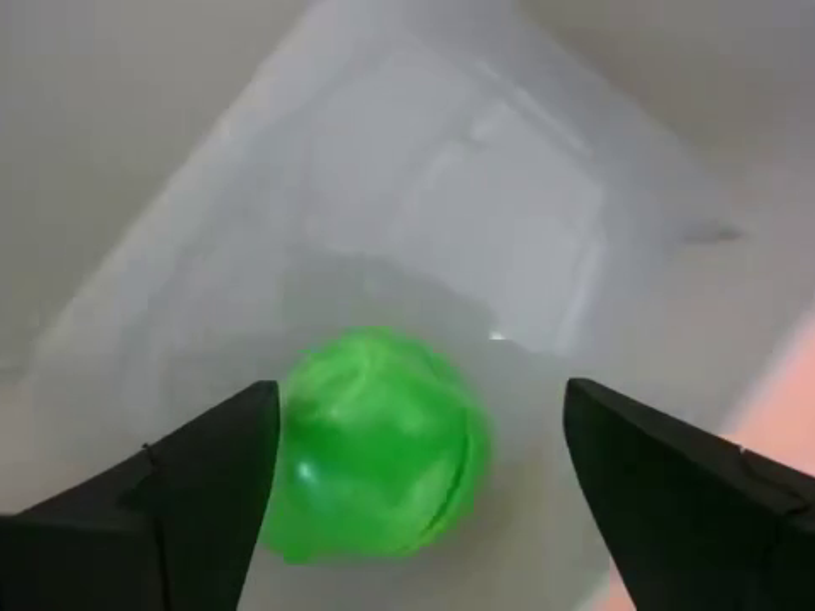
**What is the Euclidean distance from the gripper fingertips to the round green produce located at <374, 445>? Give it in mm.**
13 millimetres

